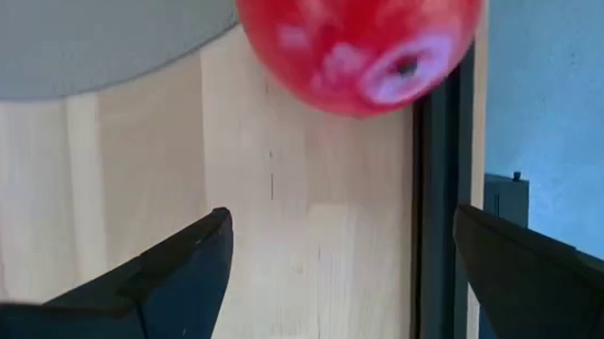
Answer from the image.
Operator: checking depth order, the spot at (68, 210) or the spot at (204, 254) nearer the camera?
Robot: The spot at (204, 254)
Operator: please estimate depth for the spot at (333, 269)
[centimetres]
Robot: 16.7 cm
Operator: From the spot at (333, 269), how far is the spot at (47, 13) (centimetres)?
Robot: 16.8 cm
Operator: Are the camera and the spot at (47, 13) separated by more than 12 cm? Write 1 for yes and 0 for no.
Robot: 1
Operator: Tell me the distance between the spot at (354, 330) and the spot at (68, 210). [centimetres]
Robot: 14.1 cm
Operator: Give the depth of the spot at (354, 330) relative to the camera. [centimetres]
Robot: 17.0 cm
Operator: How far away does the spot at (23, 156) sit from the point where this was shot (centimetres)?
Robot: 15.4 cm
